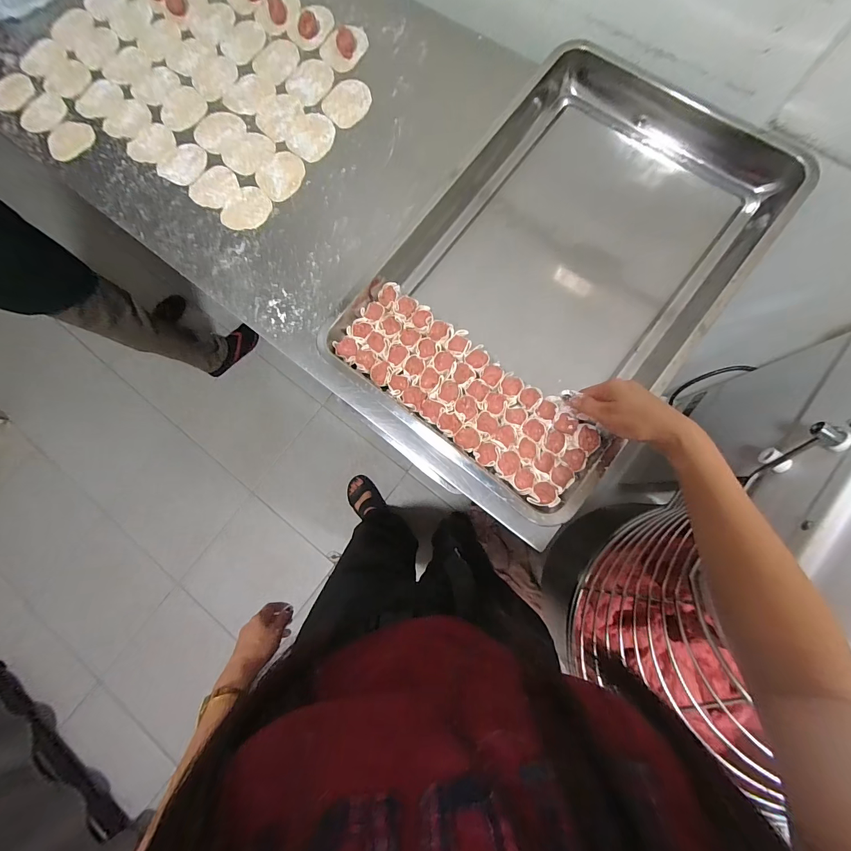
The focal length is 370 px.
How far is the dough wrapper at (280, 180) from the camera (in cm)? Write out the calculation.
Endpoints: (264, 193), (300, 158)
Physical span ~ 7.8 cm
Span in the image = sqrt((300 - 264)**2 + (193 - 158)**2) = 50 px
Distance from the camera = focal length * physical span / span in the image = 370 * 7.8 / 50 = 57.7 cm
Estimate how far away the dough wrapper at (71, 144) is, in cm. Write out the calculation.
Endpoints: (47, 140), (95, 140)
Physical span ~ 8.1 cm
Span in the image = 95 - 47 = 48 px
Distance from the camera = focal length * physical span / span in the image = 370 * 8.1 / 48 = 62.4 cm
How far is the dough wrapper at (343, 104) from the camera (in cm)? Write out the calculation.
Endpoints: (366, 84), (330, 120)
Physical span ~ 8.2 cm
Span in the image = sqrt((366 - 330)**2 + (120 - 84)**2) = 51 px
Distance from the camera = focal length * physical span / span in the image = 370 * 8.2 / 51 = 59.5 cm
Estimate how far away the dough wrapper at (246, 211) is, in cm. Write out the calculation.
Endpoints: (228, 228), (264, 193)
Physical span ~ 7.9 cm
Span in the image = sqrt((264 - 228)**2 + (228 - 193)**2) = 50 px
Distance from the camera = focal length * physical span / span in the image = 370 * 7.9 / 50 = 58.5 cm
